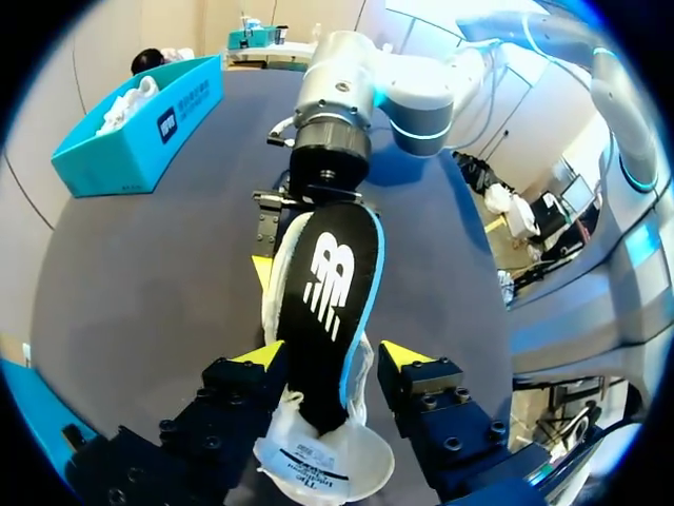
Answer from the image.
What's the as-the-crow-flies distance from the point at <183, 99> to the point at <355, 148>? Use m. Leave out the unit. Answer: 0.389
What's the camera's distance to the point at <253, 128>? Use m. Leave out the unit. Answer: 0.385
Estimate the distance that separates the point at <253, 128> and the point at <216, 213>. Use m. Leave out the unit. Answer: 0.231
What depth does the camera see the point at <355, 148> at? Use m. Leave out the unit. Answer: 0.158
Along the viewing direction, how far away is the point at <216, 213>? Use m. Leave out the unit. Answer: 0.283
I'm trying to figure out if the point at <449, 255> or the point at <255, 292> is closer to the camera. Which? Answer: point at <255, 292>
